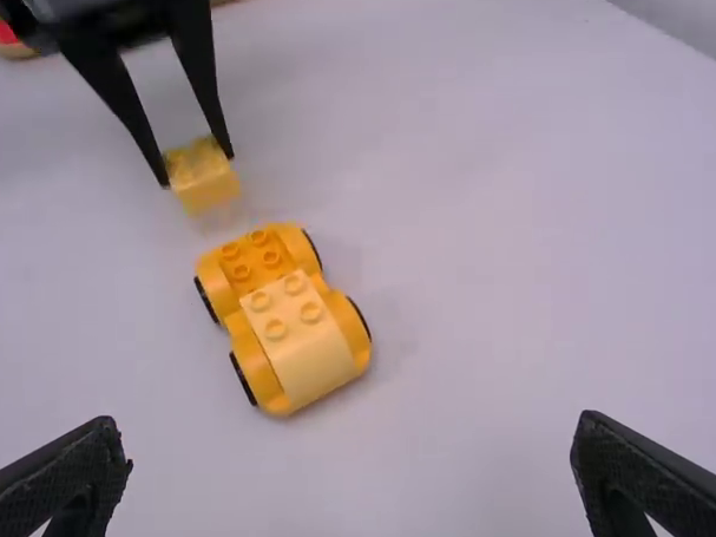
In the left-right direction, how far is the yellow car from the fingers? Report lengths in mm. left by 19
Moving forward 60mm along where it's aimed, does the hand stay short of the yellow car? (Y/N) Y.
